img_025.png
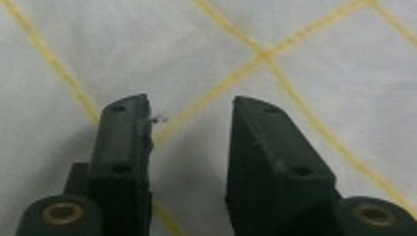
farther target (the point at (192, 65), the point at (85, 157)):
The point at (192, 65).
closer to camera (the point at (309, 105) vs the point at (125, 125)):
The point at (125, 125).
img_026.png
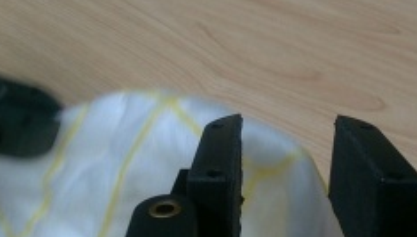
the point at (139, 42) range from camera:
274 mm.
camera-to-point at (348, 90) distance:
218 mm.
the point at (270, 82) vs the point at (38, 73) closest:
The point at (270, 82).
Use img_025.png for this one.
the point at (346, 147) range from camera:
131 mm.
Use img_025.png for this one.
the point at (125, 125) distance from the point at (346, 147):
68 mm.
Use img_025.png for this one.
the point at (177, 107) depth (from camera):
126 mm.
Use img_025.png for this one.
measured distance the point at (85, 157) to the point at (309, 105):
61 mm.
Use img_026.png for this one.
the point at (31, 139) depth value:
151 mm.
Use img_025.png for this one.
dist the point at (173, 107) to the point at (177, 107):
1 mm.
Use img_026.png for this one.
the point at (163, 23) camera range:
283 mm.
